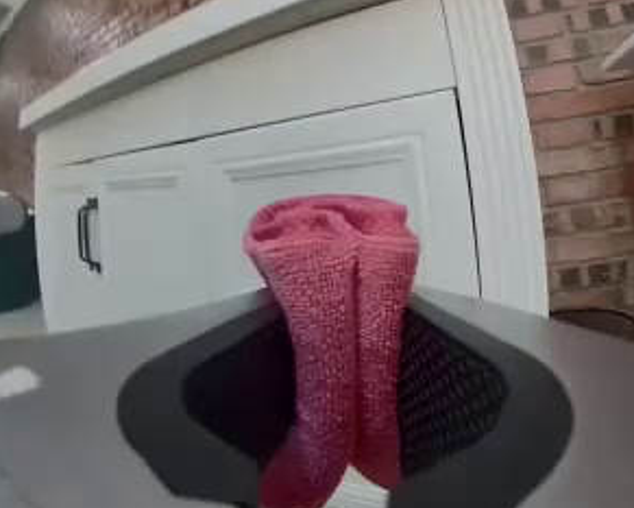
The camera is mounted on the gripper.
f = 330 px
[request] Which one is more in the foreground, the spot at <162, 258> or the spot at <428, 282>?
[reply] the spot at <428, 282>
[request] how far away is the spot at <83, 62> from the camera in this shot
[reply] 139 centimetres
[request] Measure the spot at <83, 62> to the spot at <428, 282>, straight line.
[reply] 202 centimetres
